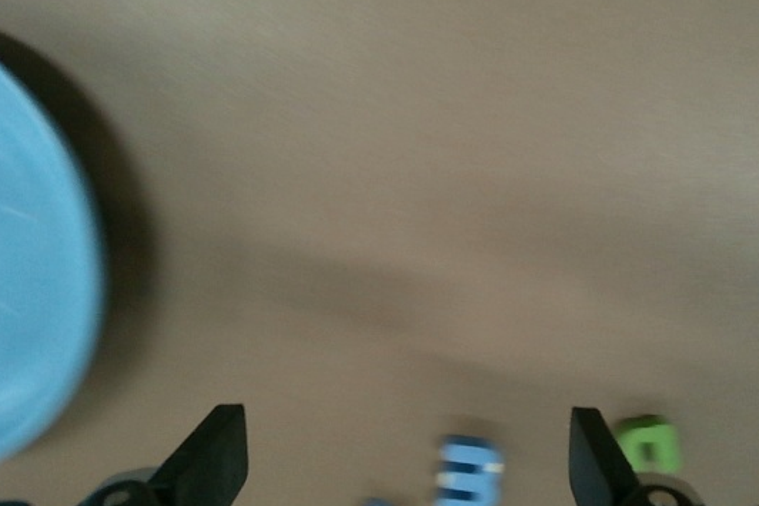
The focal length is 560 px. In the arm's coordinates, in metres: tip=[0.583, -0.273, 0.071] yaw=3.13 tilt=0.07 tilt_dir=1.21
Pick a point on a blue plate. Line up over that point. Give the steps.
Blue plate: at (43, 274)
Where the gripper would land: (423, 346)
Offset right in the picture ~ -0.160 m
Offset up in the picture ~ 0.035 m
Picture right, in the arm's axes = (cos(yaw), sin(yaw)) = (cos(3.13), sin(3.13)) = (-1.000, 0.012)
Picture up, in the arm's axes = (-sin(yaw), cos(yaw)) = (-0.012, -1.000)
Move = offset right * picture right + offset up * picture up = -0.160 * (-1.000, 0.012) + 0.035 * (-0.012, -1.000) = (0.160, -0.037) m
Target = tip + move = (0.583, -0.273) + (0.160, -0.037) = (0.743, -0.310) m
Length of the move = sqrt(0.160**2 + (-0.037)**2) = 0.164 m
Lined up already (within 0.02 m)? 0.164 >= 0.02, so no
